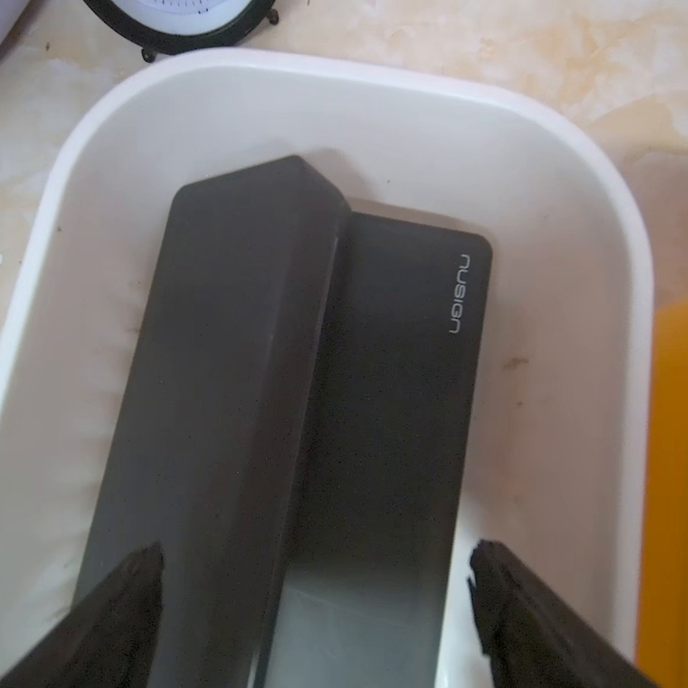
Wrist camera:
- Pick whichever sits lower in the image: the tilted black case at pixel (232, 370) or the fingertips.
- The fingertips
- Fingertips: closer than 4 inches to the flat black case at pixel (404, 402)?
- Yes
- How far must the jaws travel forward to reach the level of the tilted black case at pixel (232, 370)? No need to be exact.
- 4 centimetres
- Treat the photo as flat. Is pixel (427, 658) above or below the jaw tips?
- Below
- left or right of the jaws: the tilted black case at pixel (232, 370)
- Left
